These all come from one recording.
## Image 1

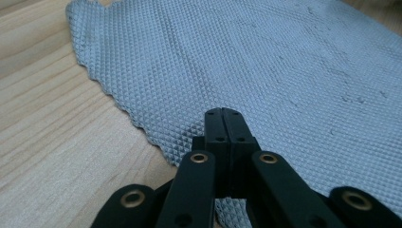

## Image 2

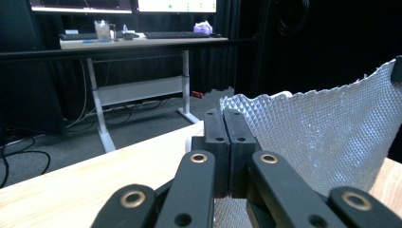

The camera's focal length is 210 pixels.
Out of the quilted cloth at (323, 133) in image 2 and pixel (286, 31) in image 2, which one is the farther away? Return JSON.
{"estimate": "pixel (286, 31) in image 2"}

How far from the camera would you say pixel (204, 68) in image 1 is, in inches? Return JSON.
{"estimate_in": 5.4}

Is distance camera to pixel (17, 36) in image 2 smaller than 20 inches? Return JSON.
{"estimate": false}

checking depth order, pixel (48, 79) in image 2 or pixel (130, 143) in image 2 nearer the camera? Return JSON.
{"estimate": "pixel (48, 79) in image 2"}

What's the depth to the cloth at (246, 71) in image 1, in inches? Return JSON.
{"estimate_in": 5.6}

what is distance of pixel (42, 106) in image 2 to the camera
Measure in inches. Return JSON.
{"estimate_in": 50.7}

